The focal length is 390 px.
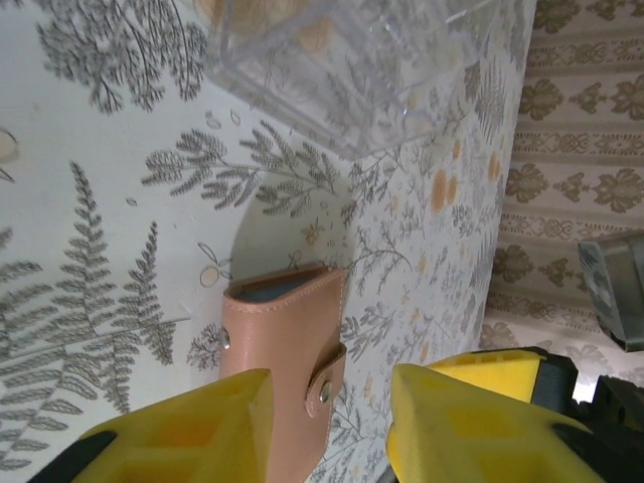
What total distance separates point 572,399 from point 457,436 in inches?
6.63

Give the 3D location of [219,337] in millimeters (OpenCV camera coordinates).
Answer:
(-41, 37, 153)

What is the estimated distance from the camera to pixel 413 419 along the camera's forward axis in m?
0.070

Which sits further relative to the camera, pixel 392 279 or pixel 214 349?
pixel 392 279

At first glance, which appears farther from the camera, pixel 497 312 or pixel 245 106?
pixel 497 312

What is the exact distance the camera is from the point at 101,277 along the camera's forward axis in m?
0.110

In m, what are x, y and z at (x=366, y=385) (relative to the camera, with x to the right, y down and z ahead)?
(0.030, 0.105, 0.286)

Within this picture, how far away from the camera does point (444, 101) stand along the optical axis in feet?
1.035

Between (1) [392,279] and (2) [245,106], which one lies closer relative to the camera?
(2) [245,106]

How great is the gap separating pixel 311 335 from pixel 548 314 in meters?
0.628

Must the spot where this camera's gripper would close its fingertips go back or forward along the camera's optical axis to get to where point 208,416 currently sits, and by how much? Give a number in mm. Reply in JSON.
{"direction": "back", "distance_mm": 23}

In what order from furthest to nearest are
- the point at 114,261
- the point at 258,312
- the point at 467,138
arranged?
1. the point at 467,138
2. the point at 258,312
3. the point at 114,261

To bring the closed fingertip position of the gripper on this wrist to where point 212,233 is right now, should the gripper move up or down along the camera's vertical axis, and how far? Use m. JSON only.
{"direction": "up", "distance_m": 0.037}

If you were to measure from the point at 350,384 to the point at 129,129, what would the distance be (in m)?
0.211

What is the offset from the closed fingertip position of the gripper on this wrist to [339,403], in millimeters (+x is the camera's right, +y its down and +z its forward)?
(7, 70, 159)

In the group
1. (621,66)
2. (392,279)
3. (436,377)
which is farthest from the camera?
(621,66)

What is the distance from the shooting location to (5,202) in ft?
0.291

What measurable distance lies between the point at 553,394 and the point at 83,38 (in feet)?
0.751

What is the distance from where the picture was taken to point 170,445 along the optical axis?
0.067 m

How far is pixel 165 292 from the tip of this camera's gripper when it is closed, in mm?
67

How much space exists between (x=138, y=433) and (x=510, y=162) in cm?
73.6

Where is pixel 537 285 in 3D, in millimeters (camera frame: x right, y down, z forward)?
(363, 74, 665)

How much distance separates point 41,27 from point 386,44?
18.2 centimetres

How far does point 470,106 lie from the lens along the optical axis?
392mm

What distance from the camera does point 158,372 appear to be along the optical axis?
13.1cm

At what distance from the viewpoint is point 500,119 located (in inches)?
20.54

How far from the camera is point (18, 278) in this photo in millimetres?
93
